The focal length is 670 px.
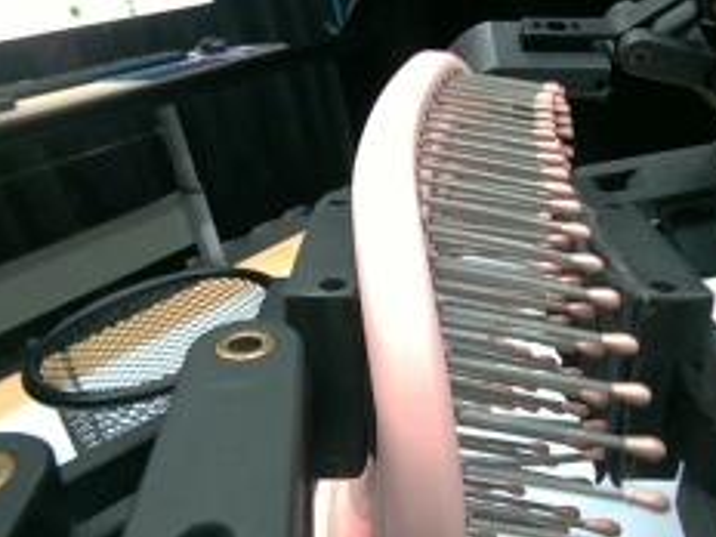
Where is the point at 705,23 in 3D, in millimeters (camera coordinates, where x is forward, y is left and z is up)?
(163, -89, 63)

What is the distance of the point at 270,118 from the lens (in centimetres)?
250.6

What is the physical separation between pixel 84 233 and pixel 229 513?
72.60 inches

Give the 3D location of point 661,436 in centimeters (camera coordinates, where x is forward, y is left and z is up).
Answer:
(8.5, -4.0, -2.2)

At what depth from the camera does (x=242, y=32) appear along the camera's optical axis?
205.6 cm

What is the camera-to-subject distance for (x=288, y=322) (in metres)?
0.081

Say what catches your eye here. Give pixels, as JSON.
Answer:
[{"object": "hairbrush", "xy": [436, 282]}]

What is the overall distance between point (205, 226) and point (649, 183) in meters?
1.779

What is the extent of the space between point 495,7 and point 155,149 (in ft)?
3.637

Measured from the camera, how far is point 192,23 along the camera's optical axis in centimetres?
193.4

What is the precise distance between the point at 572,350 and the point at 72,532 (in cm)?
6.1

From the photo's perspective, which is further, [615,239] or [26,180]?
[26,180]

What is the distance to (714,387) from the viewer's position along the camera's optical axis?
0.071 m

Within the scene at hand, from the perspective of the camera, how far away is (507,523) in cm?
8.6

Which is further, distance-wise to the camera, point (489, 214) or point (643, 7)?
point (643, 7)

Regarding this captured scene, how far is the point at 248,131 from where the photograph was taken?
2.463 m

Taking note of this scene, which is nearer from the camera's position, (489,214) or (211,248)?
(489,214)

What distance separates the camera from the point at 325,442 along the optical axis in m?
0.085
